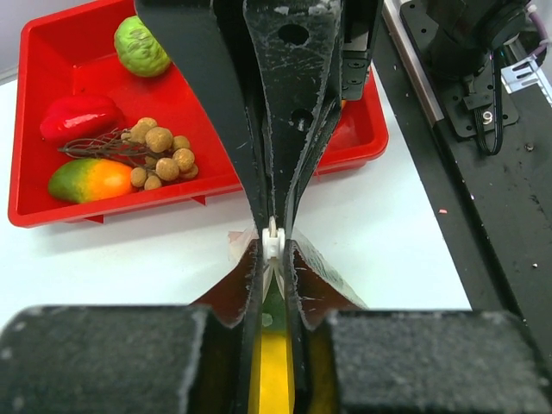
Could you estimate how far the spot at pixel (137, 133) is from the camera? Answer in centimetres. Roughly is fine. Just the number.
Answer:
38
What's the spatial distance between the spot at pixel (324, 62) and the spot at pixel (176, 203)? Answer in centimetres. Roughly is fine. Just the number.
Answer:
38
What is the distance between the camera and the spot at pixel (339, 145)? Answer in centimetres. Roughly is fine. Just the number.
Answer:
41
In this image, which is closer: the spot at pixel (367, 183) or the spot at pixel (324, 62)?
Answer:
spot at pixel (324, 62)
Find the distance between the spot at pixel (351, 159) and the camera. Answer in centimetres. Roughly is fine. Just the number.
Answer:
33
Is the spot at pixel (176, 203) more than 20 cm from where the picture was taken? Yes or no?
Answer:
Yes
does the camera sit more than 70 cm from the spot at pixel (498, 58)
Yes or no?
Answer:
No
